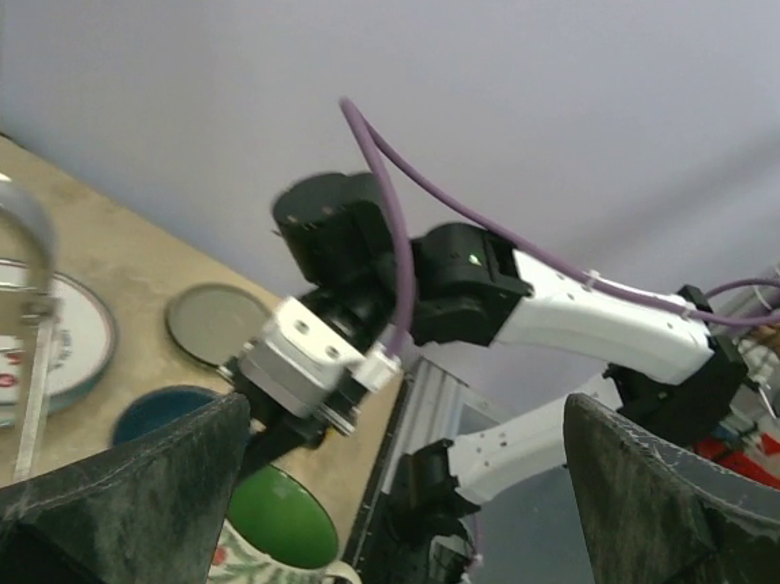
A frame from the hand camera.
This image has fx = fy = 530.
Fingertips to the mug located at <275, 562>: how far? The mug located at <275, 562> sits 22.1 cm from the gripper's fingertips.
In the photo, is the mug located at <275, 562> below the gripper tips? Yes.
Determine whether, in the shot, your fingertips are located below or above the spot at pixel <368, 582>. The fingertips appear above the spot at pixel <368, 582> in the shot.
